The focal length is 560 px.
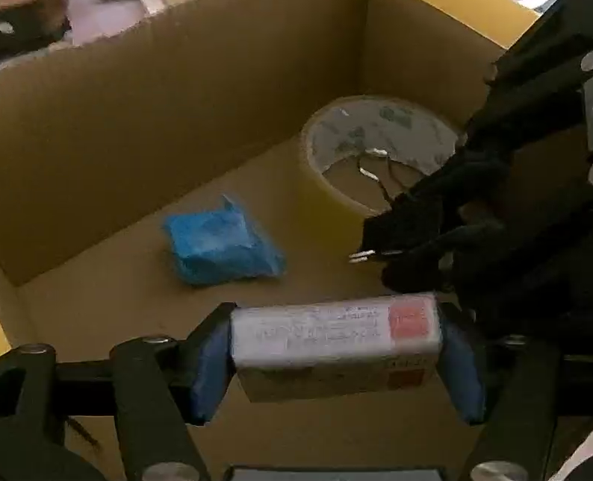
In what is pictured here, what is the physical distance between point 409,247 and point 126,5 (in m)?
0.365

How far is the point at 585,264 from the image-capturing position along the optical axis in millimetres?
117

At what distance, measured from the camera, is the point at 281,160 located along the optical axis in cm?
31.8

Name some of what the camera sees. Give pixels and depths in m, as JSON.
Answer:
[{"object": "open brown cardboard box", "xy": [116, 126], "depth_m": 0.239}, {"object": "small white rectangular carton", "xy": [337, 332], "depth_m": 0.136}]

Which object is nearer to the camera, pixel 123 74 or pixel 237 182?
pixel 123 74

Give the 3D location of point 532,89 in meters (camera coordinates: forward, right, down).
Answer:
(0.161, 0.075, -0.047)

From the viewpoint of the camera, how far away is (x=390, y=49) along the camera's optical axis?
0.287 metres

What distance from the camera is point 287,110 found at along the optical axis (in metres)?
0.306

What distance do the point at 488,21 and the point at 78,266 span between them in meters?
0.234

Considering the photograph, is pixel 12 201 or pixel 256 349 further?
pixel 12 201

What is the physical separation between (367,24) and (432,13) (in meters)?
0.050

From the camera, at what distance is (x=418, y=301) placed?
139 mm

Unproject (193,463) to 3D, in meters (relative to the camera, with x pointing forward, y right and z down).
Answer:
(0.068, -0.014, 0.029)

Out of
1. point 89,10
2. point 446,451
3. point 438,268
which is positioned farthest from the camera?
point 89,10

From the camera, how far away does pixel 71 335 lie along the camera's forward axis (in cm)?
25.2

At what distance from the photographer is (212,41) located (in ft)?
0.794

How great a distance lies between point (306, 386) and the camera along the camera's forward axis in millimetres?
141

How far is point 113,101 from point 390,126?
149 mm
